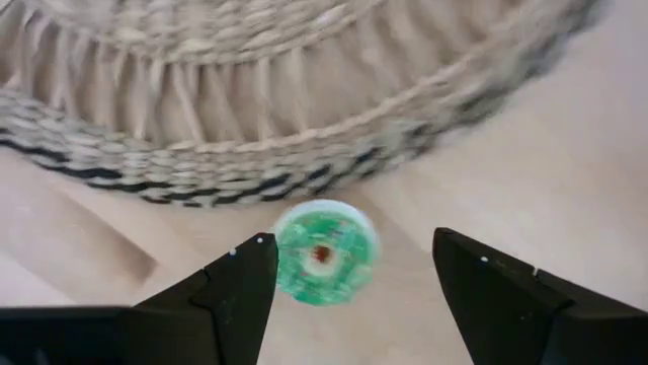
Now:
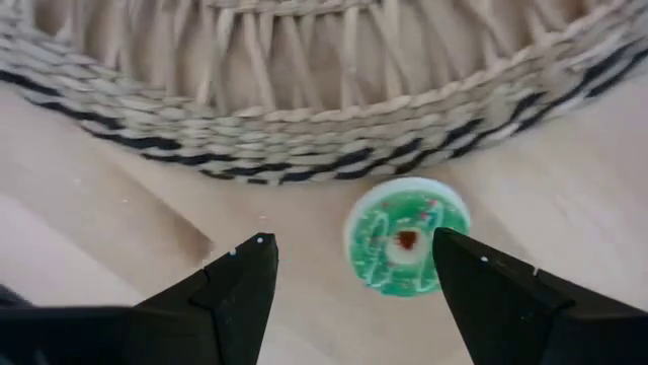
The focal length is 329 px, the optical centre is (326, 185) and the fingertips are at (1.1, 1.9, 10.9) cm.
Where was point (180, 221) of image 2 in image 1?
[125, 242]
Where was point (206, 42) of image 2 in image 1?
[140, 87]
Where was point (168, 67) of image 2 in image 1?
[108, 108]
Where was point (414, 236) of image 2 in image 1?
[328, 251]
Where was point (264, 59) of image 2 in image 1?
[192, 101]
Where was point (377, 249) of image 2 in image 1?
[294, 262]
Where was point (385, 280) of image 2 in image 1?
[301, 289]
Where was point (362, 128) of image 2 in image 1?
[279, 156]
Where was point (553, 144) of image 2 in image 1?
[446, 167]
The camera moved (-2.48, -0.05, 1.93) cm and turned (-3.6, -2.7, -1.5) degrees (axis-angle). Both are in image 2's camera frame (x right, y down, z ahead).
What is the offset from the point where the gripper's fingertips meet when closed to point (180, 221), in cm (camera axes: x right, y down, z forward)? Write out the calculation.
In image 1: (125, 242)
Lens distortion: small
Corrected for the turn = (125, 242) rotated by (3.6, 2.7, 1.5) degrees = (146, 215)
Shift in x = 146 - 180 = -34 px
Pixels from centre = 146 - 326 = -180 px
Depth = (focal length * move right - pixels from centre * move ahead) / shift = (329 * (-2.48) - (-180) * 1.93) / (-34) = (-815.92 - (-347.4)) / (-34) = -468.52 / (-34) = 13.8 cm
Right of the camera = (x - centre x) * depth / focal length = (180 - 326) * 13.8 / 329 = -6.1 cm
Down from the camera = (y - centre y) * depth / focal length = (221 - 185) * 13.8 / 329 = 1.5 cm
From the fingertips = (right, down, depth) - fingertips = (-6.1, 1.5, 13.8) - (1.1, 1.9, 10.9) = (-7.2, -0.4, 2.9) cm
Between the fingers? no
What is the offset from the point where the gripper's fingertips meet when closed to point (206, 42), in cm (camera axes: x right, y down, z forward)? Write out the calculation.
In image 1: (140, 87)
Lens distortion: small
Corrected for the turn = (140, 87) rotated by (3.6, 2.7, 1.5) degrees = (159, 62)
Shift in x = 159 - 206 = -47 px
Pixels from centre = 159 - 326 = -167 px
Depth = (focal length * move right - pixels from centre * move ahead) / shift = (329 * (-2.48) - (-167) * 1.93) / (-47) = (-815.92 - (-322.31)) / (-47) = -493.61 / (-47) = 10.5 cm
Right of the camera = (x - centre x) * depth / focal length = (206 - 326) * 10.5 / 329 = -3.8 cm
Down from the camera = (y - centre y) * depth / focal length = (42 - 185) * 10.5 / 329 = -4.6 cm
From the fingertips = (right, down, depth) - fingertips = (-3.8, -4.6, 10.5) - (1.1, 1.9, 10.9) = (-4.9, -6.5, -0.4) cm
Between the fingers? no
